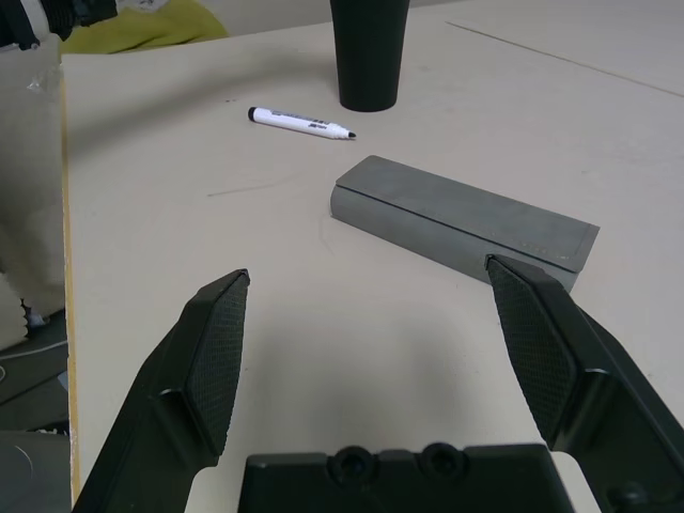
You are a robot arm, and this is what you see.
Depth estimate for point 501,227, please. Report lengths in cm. 23.6 cm
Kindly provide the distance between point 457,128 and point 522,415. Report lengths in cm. 28.5 cm
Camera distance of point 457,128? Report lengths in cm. 40.0 cm
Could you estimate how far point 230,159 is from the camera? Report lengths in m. 0.359 m
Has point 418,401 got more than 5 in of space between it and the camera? Yep
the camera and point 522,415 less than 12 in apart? Yep
